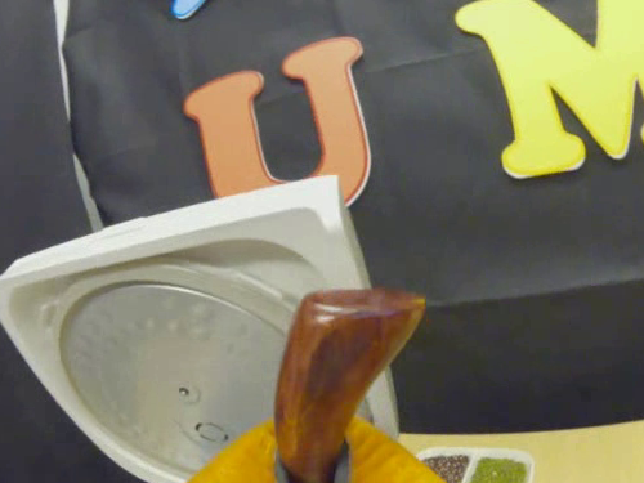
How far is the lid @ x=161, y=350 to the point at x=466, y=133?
About 47.7 centimetres.
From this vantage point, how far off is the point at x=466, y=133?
About 51.6 centimetres.
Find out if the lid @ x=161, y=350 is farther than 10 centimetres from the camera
Yes.
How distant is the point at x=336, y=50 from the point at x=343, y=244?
About 52.4 centimetres.
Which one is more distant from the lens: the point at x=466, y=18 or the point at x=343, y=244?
The point at x=466, y=18.
